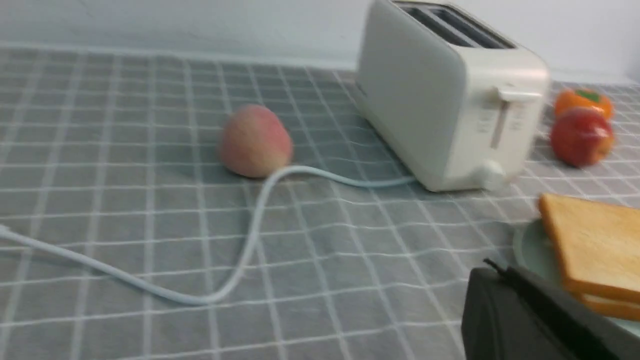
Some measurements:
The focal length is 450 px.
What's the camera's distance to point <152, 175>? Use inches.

17.9 inches.

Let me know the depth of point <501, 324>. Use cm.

That's 8.6 centimeters.

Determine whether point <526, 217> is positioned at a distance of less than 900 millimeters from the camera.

Yes.

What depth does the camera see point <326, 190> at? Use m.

Maybe 0.505 meters.

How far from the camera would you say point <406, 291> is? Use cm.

Estimated at 41.0 centimeters.

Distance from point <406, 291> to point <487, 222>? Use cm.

Approximately 17.2 centimeters.

